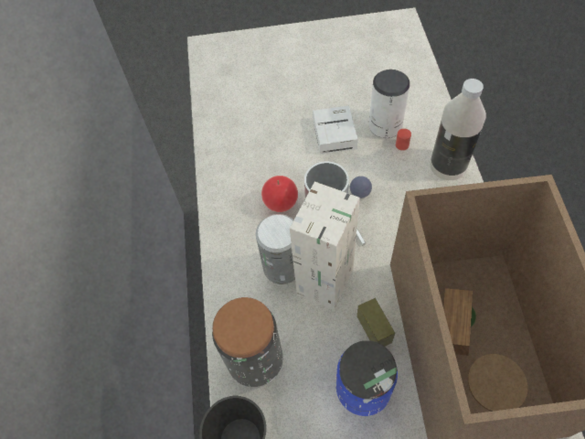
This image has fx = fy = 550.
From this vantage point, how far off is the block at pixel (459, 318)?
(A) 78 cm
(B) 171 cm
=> A
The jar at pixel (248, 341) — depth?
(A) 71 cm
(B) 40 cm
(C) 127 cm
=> A
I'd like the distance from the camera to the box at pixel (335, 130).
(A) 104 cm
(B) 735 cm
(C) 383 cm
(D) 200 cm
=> A
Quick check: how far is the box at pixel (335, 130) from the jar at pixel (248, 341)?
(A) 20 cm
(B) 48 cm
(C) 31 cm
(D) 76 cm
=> B
